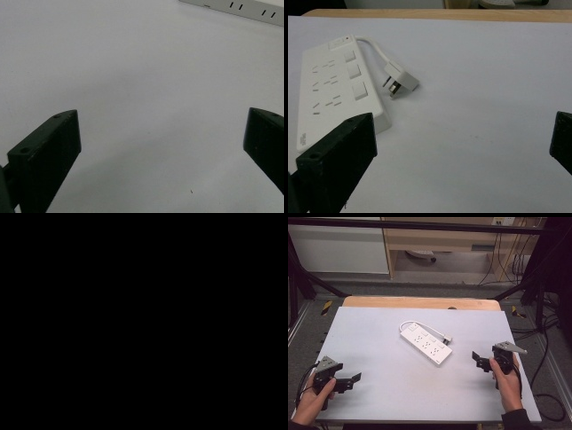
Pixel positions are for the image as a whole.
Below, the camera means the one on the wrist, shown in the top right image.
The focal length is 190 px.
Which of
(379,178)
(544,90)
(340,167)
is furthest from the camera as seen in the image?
(544,90)

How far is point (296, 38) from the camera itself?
0.440 meters

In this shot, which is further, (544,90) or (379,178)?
(544,90)

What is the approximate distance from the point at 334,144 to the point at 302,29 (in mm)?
516

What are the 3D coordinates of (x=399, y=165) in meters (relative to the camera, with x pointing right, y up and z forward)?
(-0.028, -0.054, 0.179)

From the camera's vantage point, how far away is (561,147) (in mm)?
82

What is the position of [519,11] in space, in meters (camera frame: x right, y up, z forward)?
(0.182, 0.193, 0.374)

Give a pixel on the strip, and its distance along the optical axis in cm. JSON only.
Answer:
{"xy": [333, 89], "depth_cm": 23.9}

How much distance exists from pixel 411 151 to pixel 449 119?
51mm

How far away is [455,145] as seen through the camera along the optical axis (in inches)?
7.07

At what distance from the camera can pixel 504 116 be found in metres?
0.190

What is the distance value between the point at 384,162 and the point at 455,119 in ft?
0.269

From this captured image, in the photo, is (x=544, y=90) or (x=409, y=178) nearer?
(x=409, y=178)

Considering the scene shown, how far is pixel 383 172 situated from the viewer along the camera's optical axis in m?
0.178

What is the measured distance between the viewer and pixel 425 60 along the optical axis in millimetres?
285

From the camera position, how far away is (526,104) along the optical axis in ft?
0.636

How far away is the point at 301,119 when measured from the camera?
214mm

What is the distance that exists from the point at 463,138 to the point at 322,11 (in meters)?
0.624
